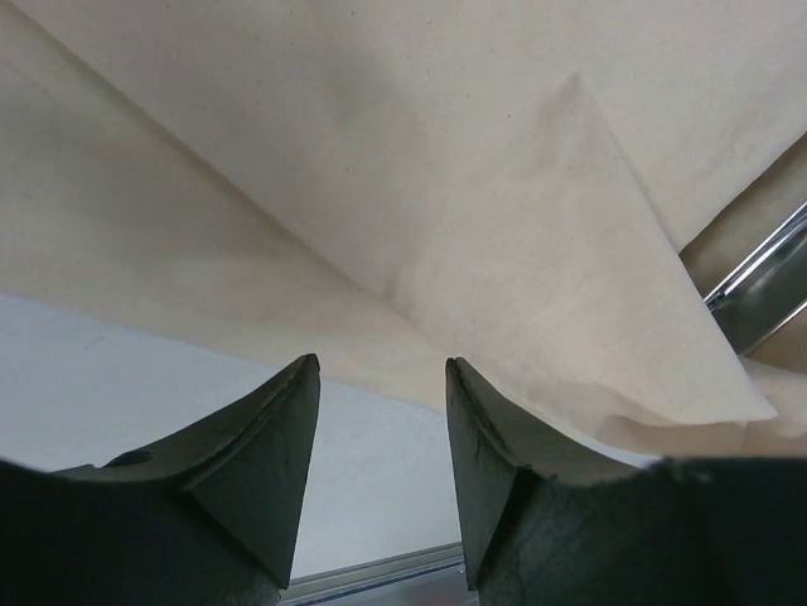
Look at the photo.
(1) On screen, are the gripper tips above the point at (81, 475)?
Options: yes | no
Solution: yes
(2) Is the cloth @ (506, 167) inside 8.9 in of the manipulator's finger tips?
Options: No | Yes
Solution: Yes
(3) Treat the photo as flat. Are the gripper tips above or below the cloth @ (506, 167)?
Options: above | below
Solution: below
